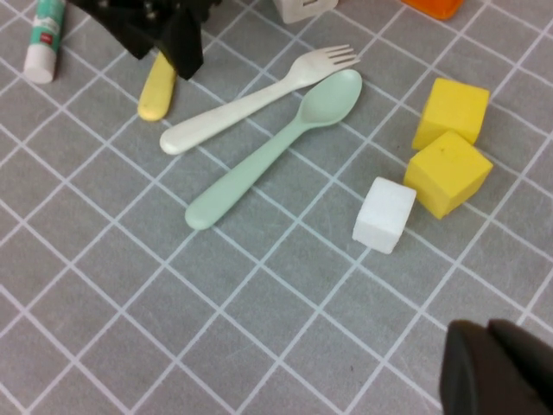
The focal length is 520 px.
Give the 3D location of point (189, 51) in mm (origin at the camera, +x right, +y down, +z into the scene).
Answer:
(-59, -118, 370)

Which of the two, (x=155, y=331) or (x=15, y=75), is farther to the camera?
(x=15, y=75)

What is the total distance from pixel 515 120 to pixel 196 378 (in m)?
0.278

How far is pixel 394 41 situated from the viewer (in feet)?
1.320

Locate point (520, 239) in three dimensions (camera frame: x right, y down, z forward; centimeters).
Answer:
(15.9, 1.3, 34.1)

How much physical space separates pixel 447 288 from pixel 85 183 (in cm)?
25.2

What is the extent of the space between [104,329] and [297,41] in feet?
0.831

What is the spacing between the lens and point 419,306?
1.074ft

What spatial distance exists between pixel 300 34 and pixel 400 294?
21.5cm

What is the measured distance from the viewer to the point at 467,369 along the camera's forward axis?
99mm

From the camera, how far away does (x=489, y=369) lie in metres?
0.093

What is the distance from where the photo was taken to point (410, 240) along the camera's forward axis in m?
0.343

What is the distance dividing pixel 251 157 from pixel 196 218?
0.186 ft

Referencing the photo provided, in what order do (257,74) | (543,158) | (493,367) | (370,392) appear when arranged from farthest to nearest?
1. (257,74)
2. (543,158)
3. (370,392)
4. (493,367)

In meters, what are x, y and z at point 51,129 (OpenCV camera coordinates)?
(-0.163, -0.066, 0.386)

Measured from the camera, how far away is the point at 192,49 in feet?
1.214

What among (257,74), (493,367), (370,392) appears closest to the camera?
(493,367)

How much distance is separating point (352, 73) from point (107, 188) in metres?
0.192

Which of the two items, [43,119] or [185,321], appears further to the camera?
[43,119]

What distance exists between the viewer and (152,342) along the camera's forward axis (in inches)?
12.84

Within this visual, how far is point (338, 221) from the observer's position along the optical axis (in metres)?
0.350

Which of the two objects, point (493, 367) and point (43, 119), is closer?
point (493, 367)

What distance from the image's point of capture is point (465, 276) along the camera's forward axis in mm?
334
